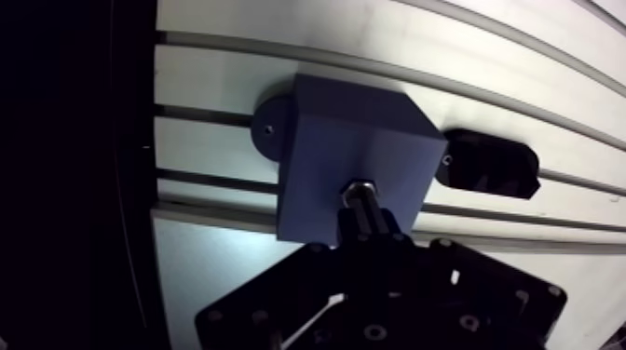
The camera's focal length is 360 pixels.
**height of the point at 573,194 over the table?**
0 millimetres

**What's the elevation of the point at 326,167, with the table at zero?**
70 millimetres

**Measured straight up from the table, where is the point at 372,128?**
69 millimetres

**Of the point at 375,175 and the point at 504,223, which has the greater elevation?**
the point at 375,175

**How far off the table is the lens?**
217 millimetres

